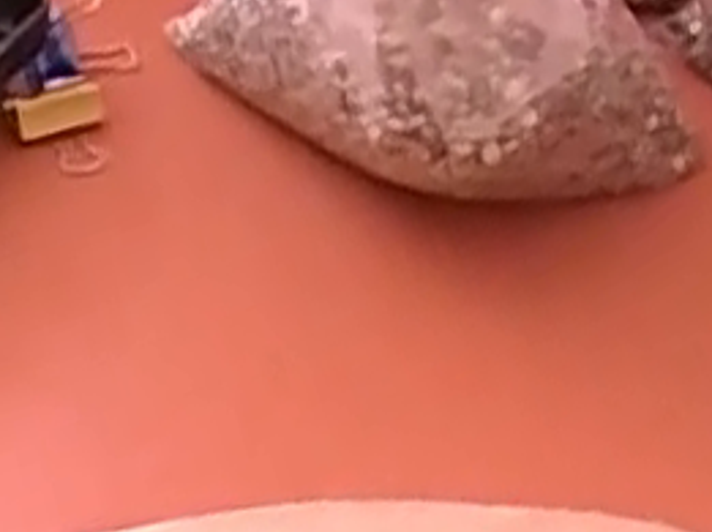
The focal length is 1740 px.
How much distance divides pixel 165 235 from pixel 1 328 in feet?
0.198

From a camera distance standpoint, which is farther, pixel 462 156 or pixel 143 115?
pixel 143 115

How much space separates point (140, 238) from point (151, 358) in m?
0.041

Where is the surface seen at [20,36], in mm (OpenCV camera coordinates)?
(-105, -72, 549)

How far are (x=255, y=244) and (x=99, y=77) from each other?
0.281 ft

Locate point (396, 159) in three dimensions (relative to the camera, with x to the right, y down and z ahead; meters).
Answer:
(0.011, -0.029, 0.471)

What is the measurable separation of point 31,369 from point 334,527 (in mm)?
126

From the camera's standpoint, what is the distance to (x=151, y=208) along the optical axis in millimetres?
529

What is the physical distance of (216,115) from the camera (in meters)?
0.553

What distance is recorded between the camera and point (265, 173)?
0.540m

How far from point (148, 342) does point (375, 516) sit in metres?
0.116

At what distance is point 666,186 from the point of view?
523mm

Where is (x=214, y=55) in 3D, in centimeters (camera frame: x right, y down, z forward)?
(-4.5, -6.6, 55.1)

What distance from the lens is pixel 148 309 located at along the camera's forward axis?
1.682 feet

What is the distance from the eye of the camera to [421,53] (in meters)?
0.466

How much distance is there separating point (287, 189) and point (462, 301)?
0.069 meters

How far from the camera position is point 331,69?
0.483 meters

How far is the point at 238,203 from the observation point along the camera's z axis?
53.4cm

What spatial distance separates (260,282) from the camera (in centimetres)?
52.1
